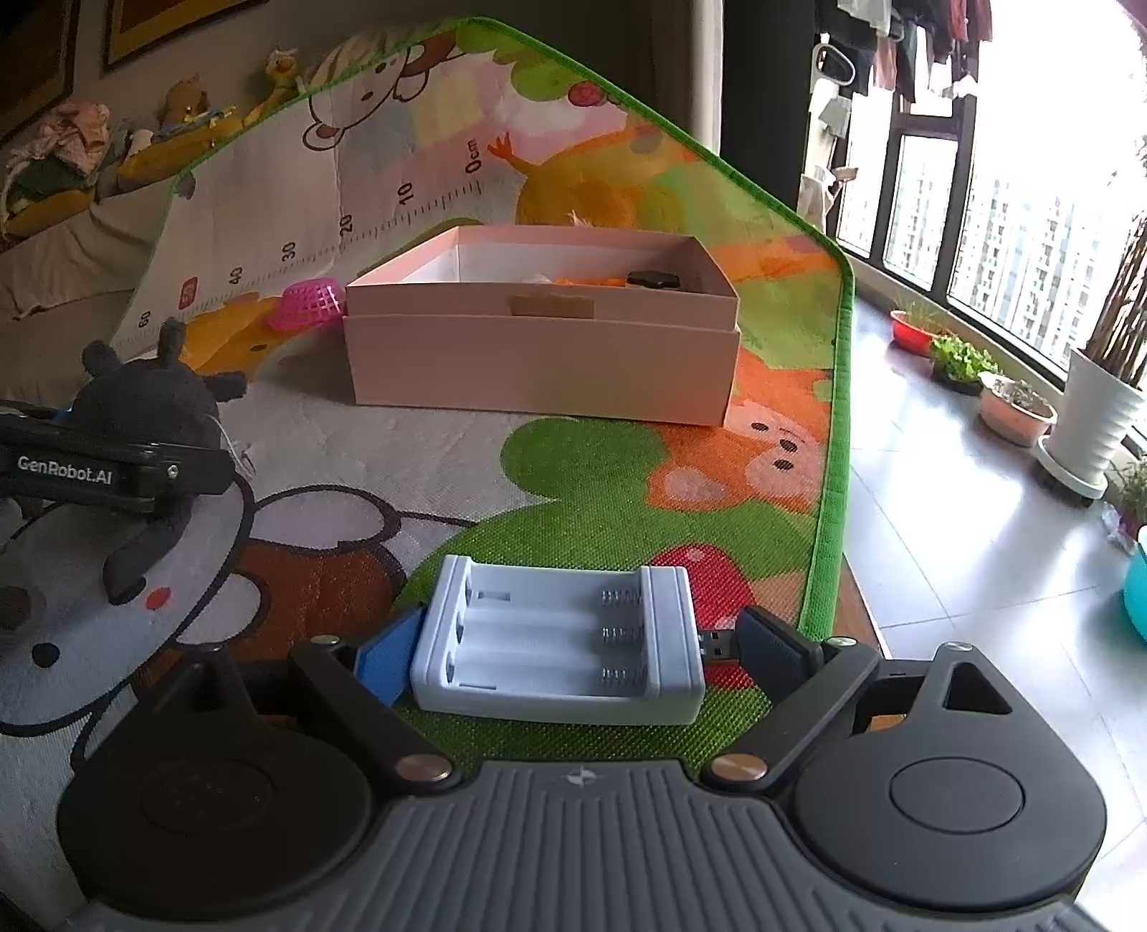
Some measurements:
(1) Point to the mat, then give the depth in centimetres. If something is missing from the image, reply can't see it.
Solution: 574,467, 23 cm
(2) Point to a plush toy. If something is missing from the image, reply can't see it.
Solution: 148,409
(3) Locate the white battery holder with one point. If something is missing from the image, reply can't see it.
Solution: 560,649
